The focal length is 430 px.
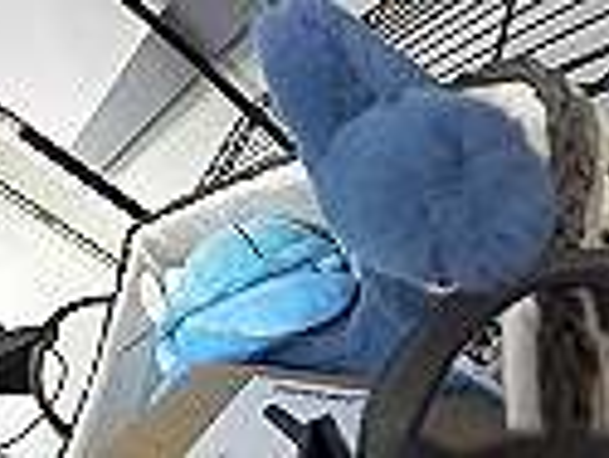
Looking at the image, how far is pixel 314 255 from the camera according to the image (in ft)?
0.913

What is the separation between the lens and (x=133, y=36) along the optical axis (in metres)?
0.694

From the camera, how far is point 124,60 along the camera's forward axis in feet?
2.475

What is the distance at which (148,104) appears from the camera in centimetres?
83.7

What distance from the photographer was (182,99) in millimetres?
767
